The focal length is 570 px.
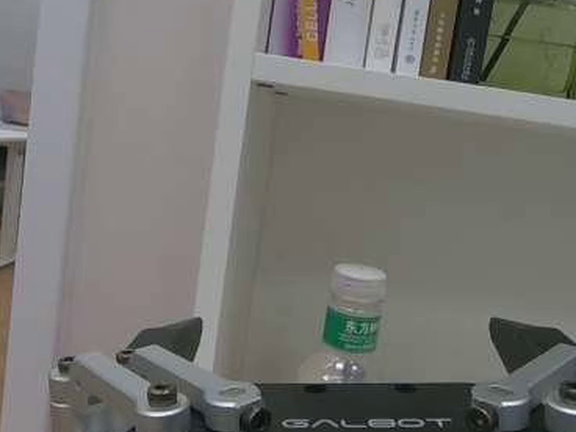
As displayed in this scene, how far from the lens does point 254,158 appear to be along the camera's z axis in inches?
17.05

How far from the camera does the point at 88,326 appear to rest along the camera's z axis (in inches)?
24.39

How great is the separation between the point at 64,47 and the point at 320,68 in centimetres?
33.0

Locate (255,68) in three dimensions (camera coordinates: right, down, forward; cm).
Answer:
(-2.0, -9.3, 35.0)

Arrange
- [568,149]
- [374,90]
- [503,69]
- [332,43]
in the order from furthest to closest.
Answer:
[568,149]
[503,69]
[332,43]
[374,90]

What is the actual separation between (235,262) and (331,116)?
206 millimetres

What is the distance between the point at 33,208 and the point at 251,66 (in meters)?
0.349

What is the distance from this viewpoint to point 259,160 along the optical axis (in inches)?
18.56

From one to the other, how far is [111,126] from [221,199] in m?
0.270

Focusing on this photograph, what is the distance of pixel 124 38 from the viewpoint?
0.562 m

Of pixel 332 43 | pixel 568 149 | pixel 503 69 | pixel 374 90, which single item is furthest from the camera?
pixel 568 149

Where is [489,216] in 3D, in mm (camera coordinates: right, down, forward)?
(202, 0, 566)

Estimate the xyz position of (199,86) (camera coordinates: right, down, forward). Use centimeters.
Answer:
(-8.9, -13.2, 56.7)

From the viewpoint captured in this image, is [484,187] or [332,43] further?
[484,187]

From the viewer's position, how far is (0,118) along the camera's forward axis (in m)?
3.817

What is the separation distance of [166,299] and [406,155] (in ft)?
0.956

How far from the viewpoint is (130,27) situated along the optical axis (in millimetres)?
560

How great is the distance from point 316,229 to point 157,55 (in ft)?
0.782

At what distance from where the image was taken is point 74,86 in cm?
56.4

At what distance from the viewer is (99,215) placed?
597 mm

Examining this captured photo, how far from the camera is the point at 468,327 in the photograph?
1.925 feet

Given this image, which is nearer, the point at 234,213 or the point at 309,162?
the point at 234,213

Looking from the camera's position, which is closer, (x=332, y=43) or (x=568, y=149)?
(x=332, y=43)
